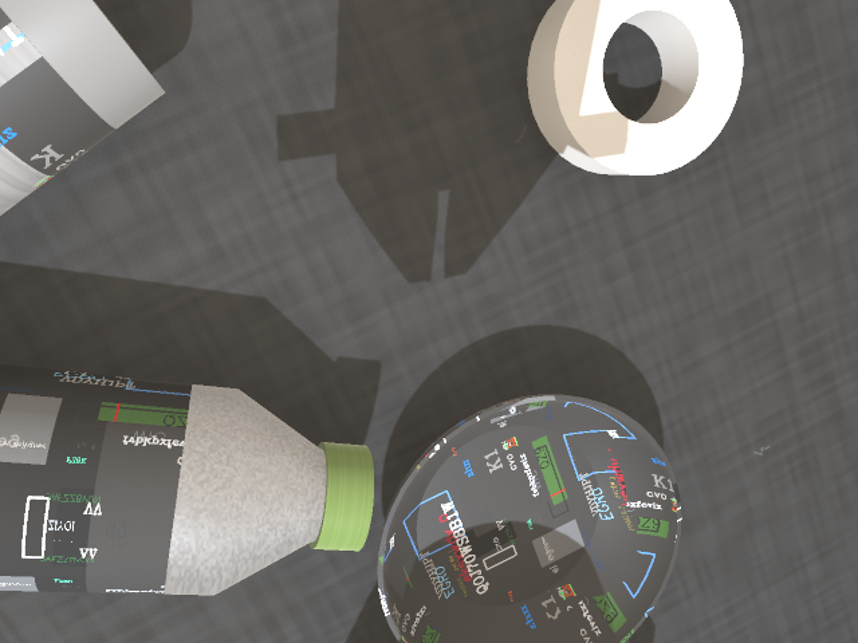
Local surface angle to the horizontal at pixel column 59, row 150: 68°
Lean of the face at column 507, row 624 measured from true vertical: 48°
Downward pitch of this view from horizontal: 70°
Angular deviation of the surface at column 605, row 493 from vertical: 53°
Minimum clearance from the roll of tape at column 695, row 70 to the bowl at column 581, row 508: 7 cm
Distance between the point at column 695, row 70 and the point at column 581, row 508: 15 cm
